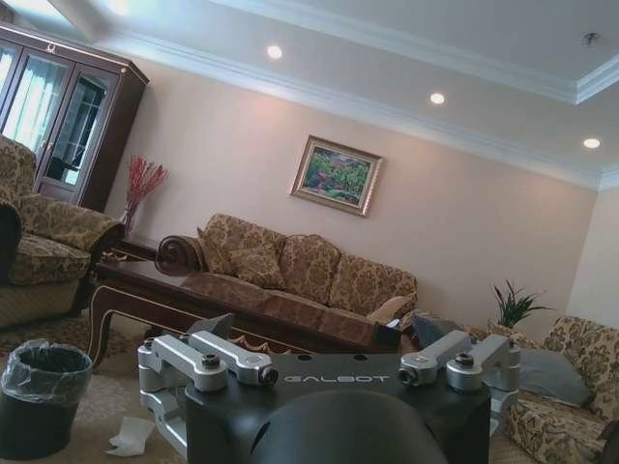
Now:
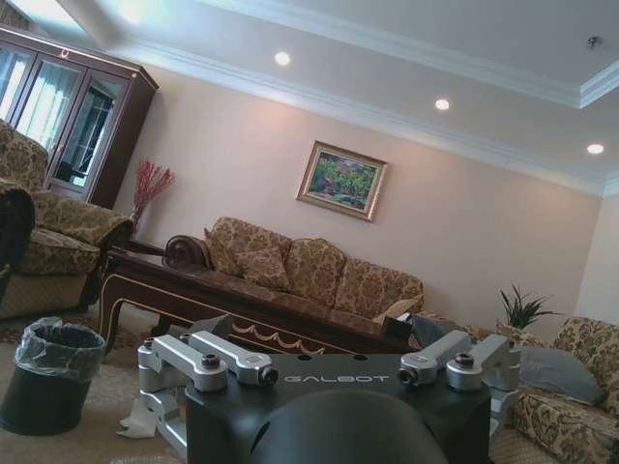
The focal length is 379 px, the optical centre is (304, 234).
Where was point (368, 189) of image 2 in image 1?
[363, 184]
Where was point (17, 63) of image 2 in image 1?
[3, 57]
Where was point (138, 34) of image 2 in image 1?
[126, 25]
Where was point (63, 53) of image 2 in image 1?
[49, 47]
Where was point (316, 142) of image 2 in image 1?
[310, 137]
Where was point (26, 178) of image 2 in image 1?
[14, 183]
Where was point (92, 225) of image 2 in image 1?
[82, 230]
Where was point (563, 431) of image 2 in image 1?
[547, 440]
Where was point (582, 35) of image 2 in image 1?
[579, 31]
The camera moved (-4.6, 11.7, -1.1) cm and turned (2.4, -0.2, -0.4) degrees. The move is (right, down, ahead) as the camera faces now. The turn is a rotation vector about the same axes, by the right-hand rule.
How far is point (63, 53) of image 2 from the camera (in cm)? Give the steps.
Match in image 1: (49, 47)
Lens distortion: small
Without the rotation = (49, 47) rotated by (-2.4, 0.2, 0.4) degrees = (57, 65)
Disparity in y = 65 - 53 = 12 px
Pixels from centre = 65 - 234 = -169 px
Depth = (focal length × move down - pixels from centre × move ahead) / disparity = (379 × 11.7 - (-169) × (-1.1)) / 12 = (4434.3 - 185.9) / 12 = 4248.4 / 12 = 354.0 cm
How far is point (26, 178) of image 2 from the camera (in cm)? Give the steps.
Match in image 1: (14, 183)
Lens distortion: small
Without the rotation = (14, 183) rotated by (-2.4, 0.2, 0.4) degrees = (18, 197)
Disparity in y = 197 - 178 = 19 px
Pixels from centre = 197 - 234 = -37 px
Depth = (focal length × move down - pixels from centre × move ahead) / disparity = (379 × 11.7 - (-37) × (-1.1)) / 19 = (4434.3 - 40.7) / 19 = 4393.6 / 19 = 231.2 cm
